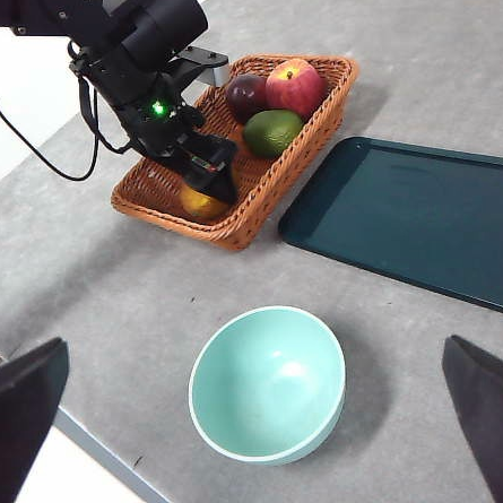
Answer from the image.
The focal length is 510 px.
[request] my fingertips and the wicker basket near (249, 218), less than 0.23 metres apart?
[reply] Nope
[request] What left-right and up-down translation of the end effector aligns it with the mint-green bowl near (269, 384), leaving depth alone? Tell me briefly.
[reply] Roughly 0.011 metres to the right and 0.198 metres down.
[request] Let me know the depth of the mint-green bowl near (269, 384). Tell me briefly.
[reply] Looks like 0.420 metres.
